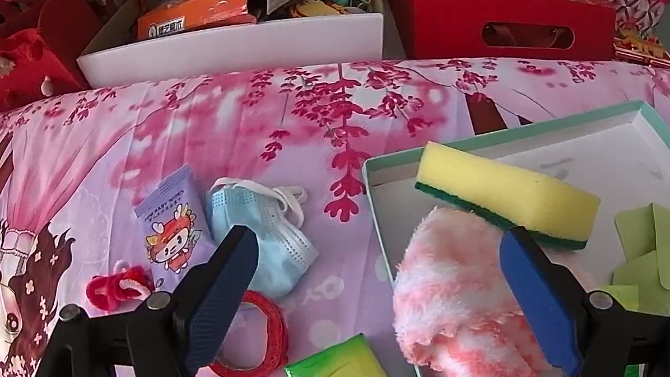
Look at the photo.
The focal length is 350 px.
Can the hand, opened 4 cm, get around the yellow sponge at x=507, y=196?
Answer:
yes
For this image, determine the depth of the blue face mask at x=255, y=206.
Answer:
21.7 cm
